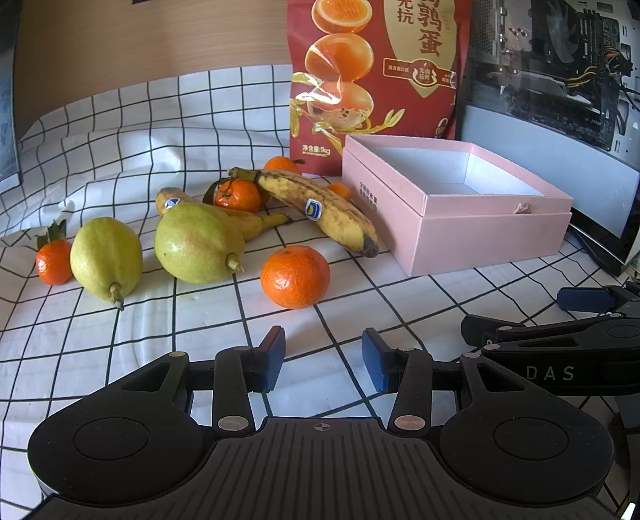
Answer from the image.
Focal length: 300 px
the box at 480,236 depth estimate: 21.2 cm.
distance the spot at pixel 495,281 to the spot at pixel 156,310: 26.3 cm.
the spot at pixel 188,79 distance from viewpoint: 34.1 cm.
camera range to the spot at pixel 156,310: 18.8 cm.
